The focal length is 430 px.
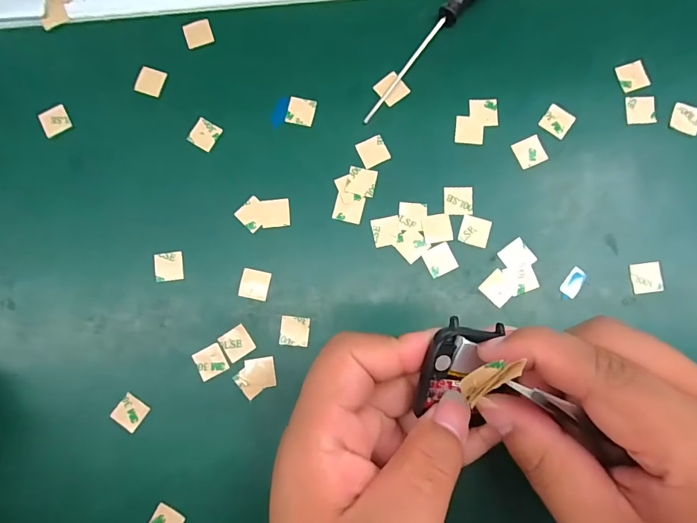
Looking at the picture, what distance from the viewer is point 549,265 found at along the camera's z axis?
22.5cm

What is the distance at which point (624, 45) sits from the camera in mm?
241

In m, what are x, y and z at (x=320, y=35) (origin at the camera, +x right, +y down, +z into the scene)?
(-0.016, -0.129, 0.248)

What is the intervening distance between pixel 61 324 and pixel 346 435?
172 millimetres

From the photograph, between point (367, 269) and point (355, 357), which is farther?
point (367, 269)

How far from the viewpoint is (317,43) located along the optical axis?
247 millimetres

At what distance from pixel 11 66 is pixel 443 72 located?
0.833 ft

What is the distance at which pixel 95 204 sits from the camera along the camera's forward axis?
0.240m

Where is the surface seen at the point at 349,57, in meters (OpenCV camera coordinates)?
(0.001, -0.115, 0.246)

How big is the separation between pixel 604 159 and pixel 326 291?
0.553 ft

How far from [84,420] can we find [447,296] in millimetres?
202

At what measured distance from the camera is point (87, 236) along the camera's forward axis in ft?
0.774

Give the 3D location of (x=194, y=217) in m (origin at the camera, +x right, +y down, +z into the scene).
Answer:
(-0.085, -0.024, 0.237)

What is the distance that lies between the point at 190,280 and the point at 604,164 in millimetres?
234

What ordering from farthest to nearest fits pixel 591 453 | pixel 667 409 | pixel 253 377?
pixel 253 377 > pixel 591 453 > pixel 667 409

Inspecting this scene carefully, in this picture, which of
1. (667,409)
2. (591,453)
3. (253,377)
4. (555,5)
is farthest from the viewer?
(555,5)

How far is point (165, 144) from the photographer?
0.244 metres

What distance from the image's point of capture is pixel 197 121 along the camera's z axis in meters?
0.244

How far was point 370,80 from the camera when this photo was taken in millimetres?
244

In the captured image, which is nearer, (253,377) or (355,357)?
(355,357)

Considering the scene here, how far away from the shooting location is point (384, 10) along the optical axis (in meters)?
0.250

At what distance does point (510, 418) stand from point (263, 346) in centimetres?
12.4

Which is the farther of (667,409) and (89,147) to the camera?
(89,147)
